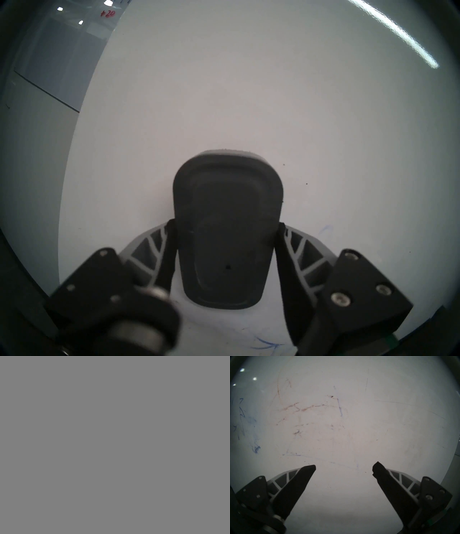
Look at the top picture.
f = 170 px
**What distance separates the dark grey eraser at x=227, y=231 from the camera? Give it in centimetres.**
9.8

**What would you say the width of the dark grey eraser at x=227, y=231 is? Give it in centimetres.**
5.8

